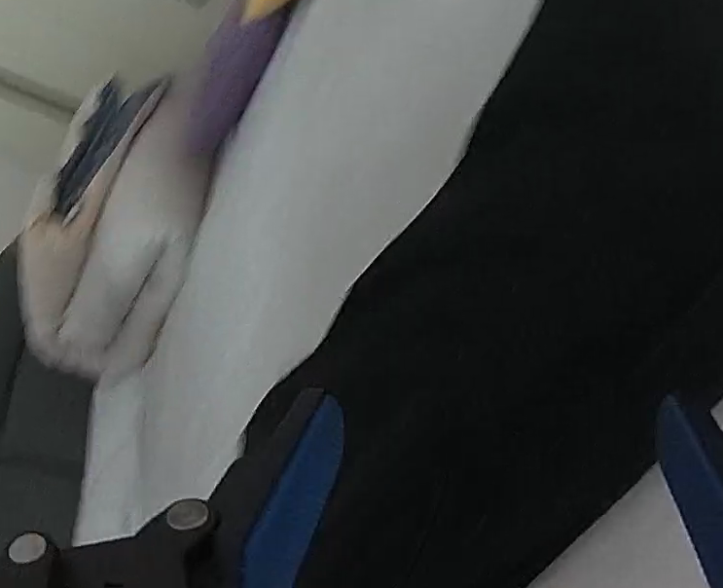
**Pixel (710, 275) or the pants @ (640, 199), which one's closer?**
pixel (710, 275)

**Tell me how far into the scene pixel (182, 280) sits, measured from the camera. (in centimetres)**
about 126.1 cm

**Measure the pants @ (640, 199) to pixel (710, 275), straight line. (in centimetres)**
about 4.2 cm

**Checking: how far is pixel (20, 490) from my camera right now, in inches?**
about 61.8 in

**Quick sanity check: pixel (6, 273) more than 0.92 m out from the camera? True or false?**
true

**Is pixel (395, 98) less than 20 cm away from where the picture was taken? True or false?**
false

